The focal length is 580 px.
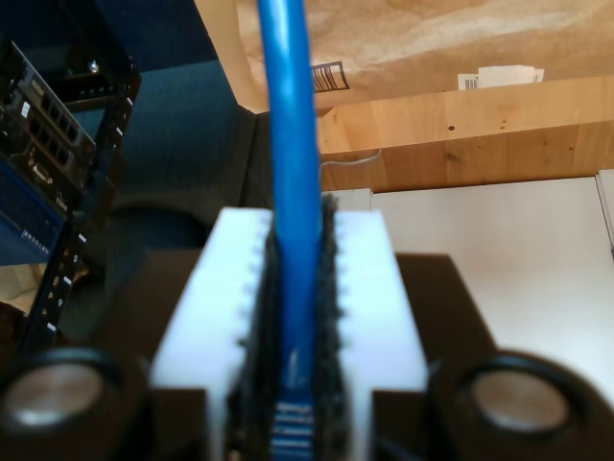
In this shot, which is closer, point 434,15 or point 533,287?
point 434,15

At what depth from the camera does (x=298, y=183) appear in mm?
98

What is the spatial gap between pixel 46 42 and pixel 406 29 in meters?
0.396

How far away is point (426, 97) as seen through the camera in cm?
71.6

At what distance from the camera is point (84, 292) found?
5.356 ft

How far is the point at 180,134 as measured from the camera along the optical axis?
4.047ft

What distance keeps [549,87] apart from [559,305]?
1.458 metres

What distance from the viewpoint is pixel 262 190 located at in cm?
138.2

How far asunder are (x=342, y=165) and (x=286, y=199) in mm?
2297

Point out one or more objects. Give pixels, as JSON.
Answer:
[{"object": "cable", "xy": [291, 143]}]

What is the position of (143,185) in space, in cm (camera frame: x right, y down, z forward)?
(-34.5, -8.6, 118.7)

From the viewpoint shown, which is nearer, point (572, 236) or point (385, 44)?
point (385, 44)

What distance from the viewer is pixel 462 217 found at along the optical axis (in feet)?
7.370

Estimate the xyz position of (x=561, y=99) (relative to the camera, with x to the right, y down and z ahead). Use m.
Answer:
(0.295, -0.154, 0.702)

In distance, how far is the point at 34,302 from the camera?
50.2 centimetres

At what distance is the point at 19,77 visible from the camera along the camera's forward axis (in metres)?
0.479

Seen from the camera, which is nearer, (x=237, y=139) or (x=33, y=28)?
(x=33, y=28)

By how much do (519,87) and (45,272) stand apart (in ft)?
1.799
